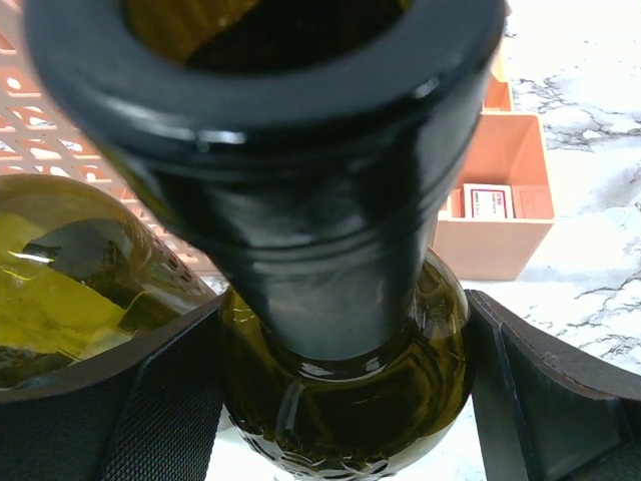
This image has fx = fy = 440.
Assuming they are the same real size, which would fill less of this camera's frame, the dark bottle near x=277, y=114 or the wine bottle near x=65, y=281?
The wine bottle.
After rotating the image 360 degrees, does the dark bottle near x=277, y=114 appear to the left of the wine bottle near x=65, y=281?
No.
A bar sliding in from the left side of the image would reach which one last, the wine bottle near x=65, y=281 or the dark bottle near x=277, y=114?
The dark bottle.
